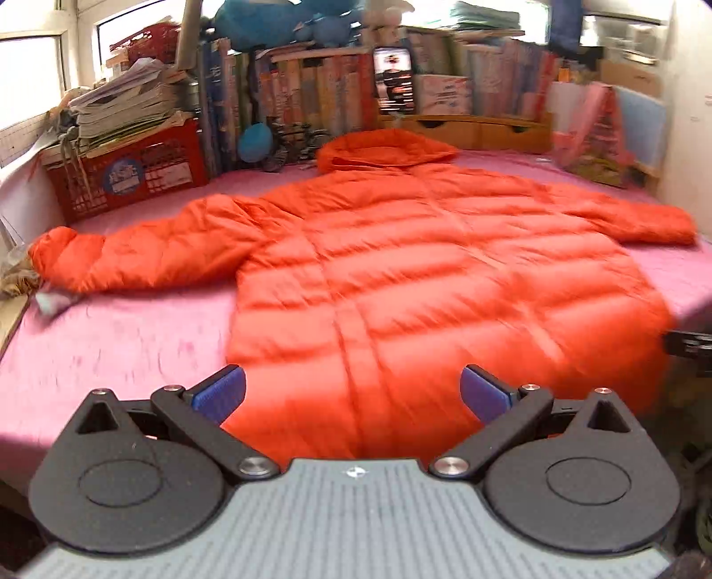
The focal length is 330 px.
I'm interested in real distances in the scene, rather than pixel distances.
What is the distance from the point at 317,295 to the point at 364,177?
24.6 cm

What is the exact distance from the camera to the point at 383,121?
624 millimetres

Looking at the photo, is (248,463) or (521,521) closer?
(521,521)

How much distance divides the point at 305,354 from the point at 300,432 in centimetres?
5.3

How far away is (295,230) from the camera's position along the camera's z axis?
0.34 m

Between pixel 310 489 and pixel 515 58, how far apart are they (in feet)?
2.97

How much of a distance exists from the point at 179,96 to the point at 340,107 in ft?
1.08

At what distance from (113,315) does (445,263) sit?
12.91 inches

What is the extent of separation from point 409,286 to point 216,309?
0.17 metres

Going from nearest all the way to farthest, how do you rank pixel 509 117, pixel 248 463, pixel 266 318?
pixel 248 463 → pixel 266 318 → pixel 509 117

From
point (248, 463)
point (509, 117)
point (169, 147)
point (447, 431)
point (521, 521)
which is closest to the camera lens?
point (521, 521)

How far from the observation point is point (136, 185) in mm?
538

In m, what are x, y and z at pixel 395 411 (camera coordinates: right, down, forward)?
(0.023, 0.070, 0.179)

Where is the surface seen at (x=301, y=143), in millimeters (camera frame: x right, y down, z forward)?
(-111, -295, 626)

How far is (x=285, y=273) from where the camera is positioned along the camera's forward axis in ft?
0.91

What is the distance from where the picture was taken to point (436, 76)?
0.58 m

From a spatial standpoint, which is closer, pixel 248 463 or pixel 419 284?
pixel 248 463

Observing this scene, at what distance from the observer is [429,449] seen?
0.577ft

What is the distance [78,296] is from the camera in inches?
11.57

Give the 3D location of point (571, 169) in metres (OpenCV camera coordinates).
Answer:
(0.490, -0.272, 0.603)

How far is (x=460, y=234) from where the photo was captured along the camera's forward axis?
1.060 feet

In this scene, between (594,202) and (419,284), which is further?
(594,202)

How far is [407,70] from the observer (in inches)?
23.62
